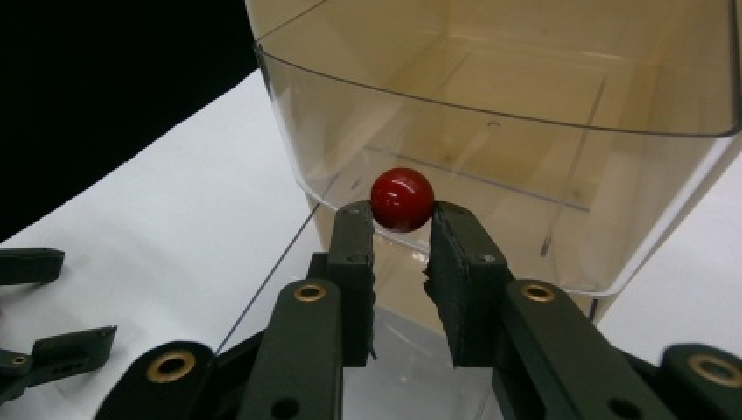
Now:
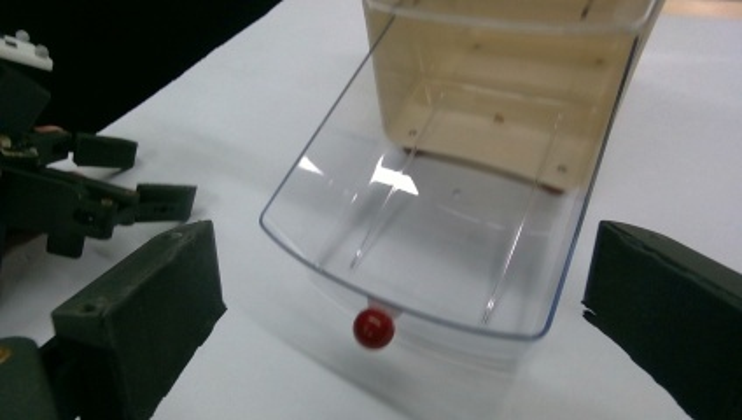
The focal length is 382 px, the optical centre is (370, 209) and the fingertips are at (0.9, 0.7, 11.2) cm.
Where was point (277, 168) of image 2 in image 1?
[216, 298]
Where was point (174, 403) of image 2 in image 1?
out of view
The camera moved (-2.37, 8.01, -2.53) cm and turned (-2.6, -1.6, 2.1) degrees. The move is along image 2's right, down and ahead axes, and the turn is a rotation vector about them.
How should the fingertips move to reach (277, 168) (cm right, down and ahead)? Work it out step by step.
Same point in image 1: (216, 298)
Lens distortion: small
Corrected for the turn = (216, 298) rotated by (2.6, 1.6, -2.1) degrees = (233, 284)
Shift in y = 284 - 168 = 116 px
Pixels from centre = 284 - 209 = 75 px
Depth = (focal length * move down - pixels from centre * move ahead) / shift = (382 * 8.01 - 75 * (-2.53)) / 116 = (3059.82 - (-189.75)) / 116 = 3249.57 / 116 = 28.0 cm
Right of the camera = (x - centre x) * depth / focal length = (277 - 370) * 28.0 / 382 = -6.8 cm
Down from the camera = (y - centre y) * depth / focal length = (168 - 209) * 28.0 / 382 = -3.0 cm
From the fingertips = (right, down, depth) - fingertips = (-6.8, -3.0, 28.0) - (0.9, 0.7, 11.2) = (-7.7, -3.7, 16.8) cm
Between the fingers? no
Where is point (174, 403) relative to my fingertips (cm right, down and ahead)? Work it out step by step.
Same point in image 1: out of view, so can't triangulate
Depth by eye ≈ 18.3 cm
Right of the camera ≈ -9.5 cm
Down from the camera ≈ 9.4 cm
From the fingertips = (right, down, depth) - fingertips = (-9.5, 9.4, 18.3) - (0.9, 0.7, 11.2) = (-10.4, 8.7, 7.1) cm
Between the fingers? no
